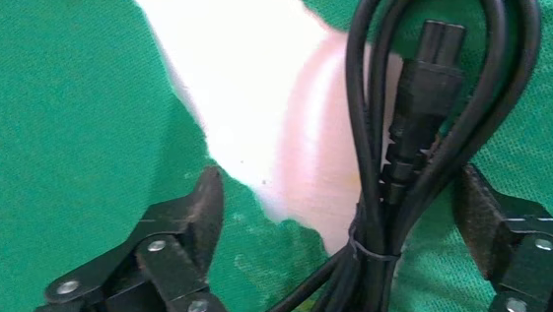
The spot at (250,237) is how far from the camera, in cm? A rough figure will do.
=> 20 cm
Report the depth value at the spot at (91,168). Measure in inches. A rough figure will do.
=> 9 in
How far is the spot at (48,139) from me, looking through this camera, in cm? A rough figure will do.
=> 23 cm
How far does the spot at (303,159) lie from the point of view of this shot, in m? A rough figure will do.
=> 0.18 m
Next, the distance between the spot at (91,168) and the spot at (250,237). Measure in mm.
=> 89 mm
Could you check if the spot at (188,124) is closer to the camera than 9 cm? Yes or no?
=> No
